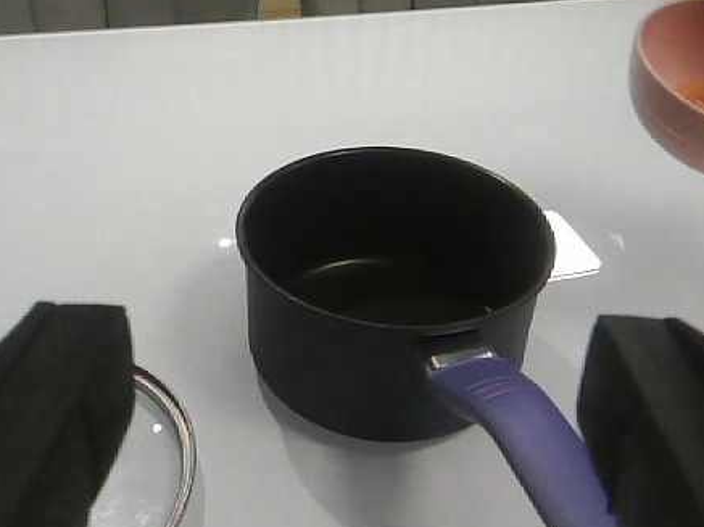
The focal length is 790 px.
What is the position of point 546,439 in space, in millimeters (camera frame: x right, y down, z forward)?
(71, 64, 299)

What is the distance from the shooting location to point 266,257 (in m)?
0.47

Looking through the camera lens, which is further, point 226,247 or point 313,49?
point 313,49

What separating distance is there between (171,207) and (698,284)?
370mm

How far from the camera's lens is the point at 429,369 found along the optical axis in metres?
0.36

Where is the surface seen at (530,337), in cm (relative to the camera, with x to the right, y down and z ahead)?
(10.7, 4.4, 48.2)

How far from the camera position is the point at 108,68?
76.5cm

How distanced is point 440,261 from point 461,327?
146mm

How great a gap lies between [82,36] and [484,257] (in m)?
0.56

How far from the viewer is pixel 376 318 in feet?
1.60

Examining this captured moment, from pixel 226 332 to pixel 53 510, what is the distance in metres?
0.40

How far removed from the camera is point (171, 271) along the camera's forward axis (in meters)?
0.52

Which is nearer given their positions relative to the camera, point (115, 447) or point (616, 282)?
point (115, 447)

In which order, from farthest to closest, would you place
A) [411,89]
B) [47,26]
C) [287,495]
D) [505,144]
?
[47,26]
[411,89]
[505,144]
[287,495]

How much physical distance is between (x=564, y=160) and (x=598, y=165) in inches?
1.10

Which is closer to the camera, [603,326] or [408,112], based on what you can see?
[603,326]

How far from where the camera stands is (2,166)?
61.3cm

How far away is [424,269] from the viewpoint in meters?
0.51

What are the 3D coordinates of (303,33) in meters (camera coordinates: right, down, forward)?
(-0.055, -0.259, 0.868)

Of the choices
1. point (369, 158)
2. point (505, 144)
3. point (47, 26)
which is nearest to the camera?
point (369, 158)

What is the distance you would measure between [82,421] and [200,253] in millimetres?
456

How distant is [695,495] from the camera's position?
7.8 cm

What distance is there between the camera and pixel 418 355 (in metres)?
0.37
